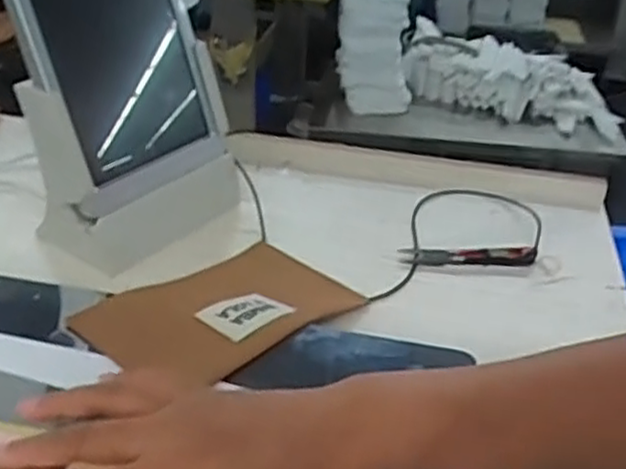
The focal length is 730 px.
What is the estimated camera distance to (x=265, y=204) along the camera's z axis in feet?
2.08

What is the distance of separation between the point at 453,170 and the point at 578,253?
13.8 centimetres

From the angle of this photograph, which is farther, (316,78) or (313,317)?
(316,78)

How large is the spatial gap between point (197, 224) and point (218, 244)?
0.080 ft

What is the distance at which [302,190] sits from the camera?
66.2 cm

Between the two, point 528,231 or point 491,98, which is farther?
point 491,98

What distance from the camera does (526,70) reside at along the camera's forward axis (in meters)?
1.71

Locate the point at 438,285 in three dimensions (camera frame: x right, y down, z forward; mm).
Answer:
(94, 38, 555)

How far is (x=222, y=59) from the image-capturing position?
78.92 inches

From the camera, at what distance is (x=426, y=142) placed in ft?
5.58

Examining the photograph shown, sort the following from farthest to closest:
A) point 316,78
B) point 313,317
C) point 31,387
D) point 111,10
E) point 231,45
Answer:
point 316,78 → point 231,45 → point 111,10 → point 313,317 → point 31,387

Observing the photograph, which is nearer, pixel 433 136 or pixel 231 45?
pixel 433 136

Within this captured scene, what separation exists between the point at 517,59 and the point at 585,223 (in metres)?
1.15

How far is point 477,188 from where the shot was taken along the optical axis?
0.68 m

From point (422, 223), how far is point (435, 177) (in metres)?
0.06

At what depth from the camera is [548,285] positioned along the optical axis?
0.56m

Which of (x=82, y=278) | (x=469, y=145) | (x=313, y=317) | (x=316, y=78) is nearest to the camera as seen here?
(x=313, y=317)

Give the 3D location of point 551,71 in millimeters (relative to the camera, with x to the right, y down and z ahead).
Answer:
(554, -379, 1726)

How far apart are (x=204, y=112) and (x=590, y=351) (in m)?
0.36

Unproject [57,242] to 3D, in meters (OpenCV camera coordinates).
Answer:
(-0.200, 0.006, 0.569)

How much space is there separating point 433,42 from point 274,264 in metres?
1.36

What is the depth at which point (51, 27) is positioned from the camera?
2.097 ft

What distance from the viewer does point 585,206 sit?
0.67 metres
